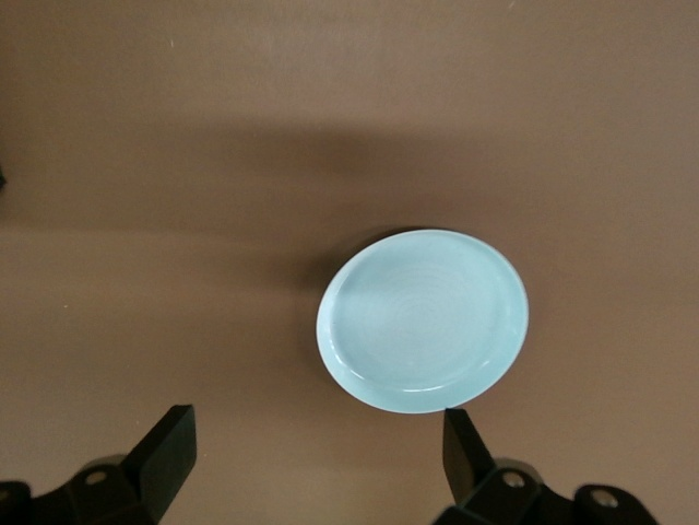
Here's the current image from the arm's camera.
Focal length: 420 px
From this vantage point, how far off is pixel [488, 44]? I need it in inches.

11.8 in

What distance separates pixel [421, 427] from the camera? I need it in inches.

17.3 in

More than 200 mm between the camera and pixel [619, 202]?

yes

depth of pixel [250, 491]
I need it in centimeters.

47.2 cm

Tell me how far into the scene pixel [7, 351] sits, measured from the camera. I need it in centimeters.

39.3 cm

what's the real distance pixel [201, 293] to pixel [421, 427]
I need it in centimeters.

25.9 cm

